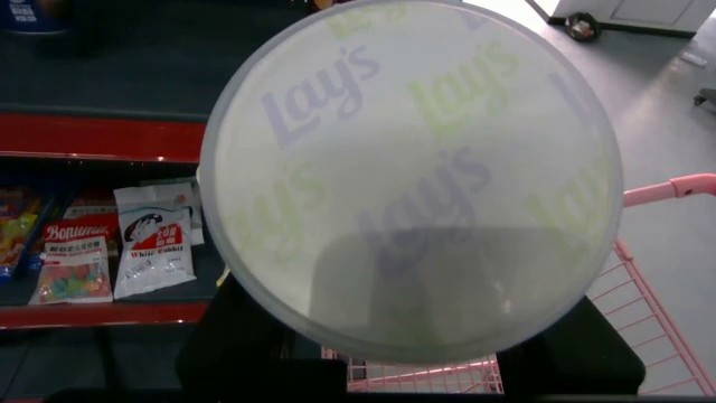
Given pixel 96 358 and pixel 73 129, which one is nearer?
pixel 73 129

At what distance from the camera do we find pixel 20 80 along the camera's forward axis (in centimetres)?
36.3

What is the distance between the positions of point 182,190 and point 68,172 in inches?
10.16

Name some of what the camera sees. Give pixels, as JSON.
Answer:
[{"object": "pink wire cart", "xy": [652, 293]}, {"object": "translucent lid", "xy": [414, 179]}]

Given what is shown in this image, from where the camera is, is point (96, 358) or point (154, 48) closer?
point (154, 48)

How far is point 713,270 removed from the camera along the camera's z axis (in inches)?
64.91

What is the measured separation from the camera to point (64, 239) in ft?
2.19

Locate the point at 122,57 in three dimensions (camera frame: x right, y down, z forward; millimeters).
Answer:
(-263, -166, 416)

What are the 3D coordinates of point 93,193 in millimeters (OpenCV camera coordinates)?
(-540, -23, 761)

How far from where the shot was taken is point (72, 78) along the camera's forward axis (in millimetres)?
375

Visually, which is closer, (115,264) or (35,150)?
(35,150)

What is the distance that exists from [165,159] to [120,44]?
0.19 m

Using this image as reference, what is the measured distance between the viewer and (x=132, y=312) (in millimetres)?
657

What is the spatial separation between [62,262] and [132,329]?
42.1 centimetres

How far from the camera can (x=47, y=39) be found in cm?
42.4

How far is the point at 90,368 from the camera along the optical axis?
93.8 cm

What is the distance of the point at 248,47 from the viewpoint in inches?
18.48

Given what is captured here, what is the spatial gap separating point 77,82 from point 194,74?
0.363 ft
